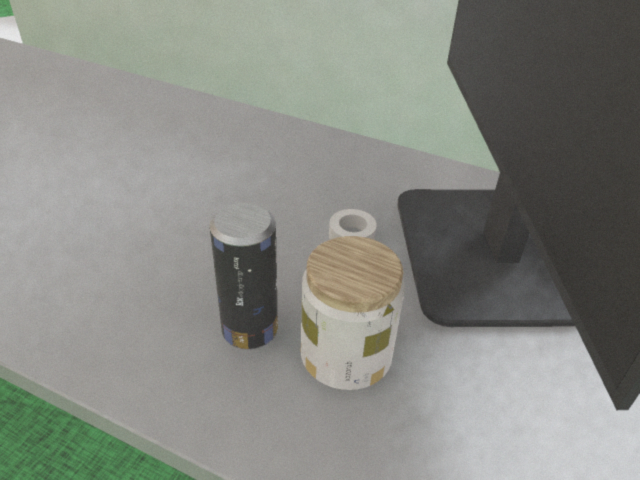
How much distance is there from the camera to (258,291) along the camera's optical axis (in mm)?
481

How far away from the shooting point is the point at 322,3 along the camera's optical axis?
1.070m

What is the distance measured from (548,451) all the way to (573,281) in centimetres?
14.3

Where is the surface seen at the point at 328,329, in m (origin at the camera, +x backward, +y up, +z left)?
(-0.451, -0.070, -0.007)

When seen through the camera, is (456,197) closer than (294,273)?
No

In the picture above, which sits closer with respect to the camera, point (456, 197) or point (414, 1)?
point (456, 197)

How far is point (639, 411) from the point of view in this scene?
0.495 meters

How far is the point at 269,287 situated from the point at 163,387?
0.127 m

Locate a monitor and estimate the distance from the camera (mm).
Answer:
(557, 174), 455 mm

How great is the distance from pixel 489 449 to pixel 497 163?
280 mm

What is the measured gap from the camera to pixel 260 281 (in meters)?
0.475

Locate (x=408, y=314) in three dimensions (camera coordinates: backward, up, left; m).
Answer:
(-0.571, -0.074, -0.088)

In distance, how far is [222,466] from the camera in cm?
44.4

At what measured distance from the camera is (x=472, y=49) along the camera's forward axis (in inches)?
26.35

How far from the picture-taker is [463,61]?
70.4 centimetres

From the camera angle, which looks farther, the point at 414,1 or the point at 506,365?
the point at 414,1

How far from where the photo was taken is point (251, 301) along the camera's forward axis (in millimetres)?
486

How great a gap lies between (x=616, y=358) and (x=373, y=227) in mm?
314

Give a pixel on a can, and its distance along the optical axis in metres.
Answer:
(246,274), 0.464 metres
